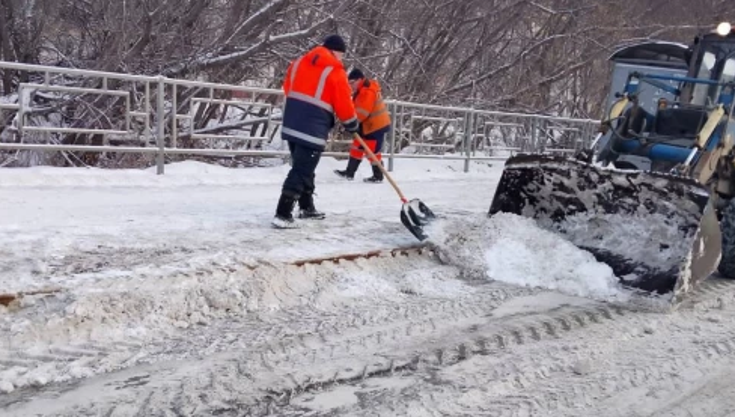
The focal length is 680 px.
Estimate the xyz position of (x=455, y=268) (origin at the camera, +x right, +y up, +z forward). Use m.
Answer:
(0.69, -0.47, 5.35)

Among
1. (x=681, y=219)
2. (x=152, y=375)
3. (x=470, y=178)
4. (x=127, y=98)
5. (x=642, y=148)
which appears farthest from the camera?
(x=470, y=178)

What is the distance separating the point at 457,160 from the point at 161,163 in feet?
20.2

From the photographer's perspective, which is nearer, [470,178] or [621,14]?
[470,178]

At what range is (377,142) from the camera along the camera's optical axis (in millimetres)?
9659

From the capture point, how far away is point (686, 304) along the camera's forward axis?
478 cm

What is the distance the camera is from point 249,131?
10692 mm

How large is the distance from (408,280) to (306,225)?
1.55 m

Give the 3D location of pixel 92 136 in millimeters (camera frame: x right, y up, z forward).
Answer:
(-3693, 969, 9258)

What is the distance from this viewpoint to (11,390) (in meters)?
2.91

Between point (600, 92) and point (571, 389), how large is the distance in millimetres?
20220

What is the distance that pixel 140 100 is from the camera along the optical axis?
8.69 metres

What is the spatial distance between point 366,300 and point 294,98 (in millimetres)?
2026

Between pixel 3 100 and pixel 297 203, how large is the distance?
3766 mm

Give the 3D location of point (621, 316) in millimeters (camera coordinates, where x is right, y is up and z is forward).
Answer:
(1665, -712, 4442)

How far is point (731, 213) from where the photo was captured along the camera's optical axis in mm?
5625

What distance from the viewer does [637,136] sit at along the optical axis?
6.37m

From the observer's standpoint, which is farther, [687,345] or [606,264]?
[606,264]

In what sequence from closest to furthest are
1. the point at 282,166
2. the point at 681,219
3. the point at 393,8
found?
the point at 681,219, the point at 282,166, the point at 393,8

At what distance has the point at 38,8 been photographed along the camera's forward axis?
38.0ft

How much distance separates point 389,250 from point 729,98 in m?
3.38

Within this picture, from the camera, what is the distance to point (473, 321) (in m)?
4.17
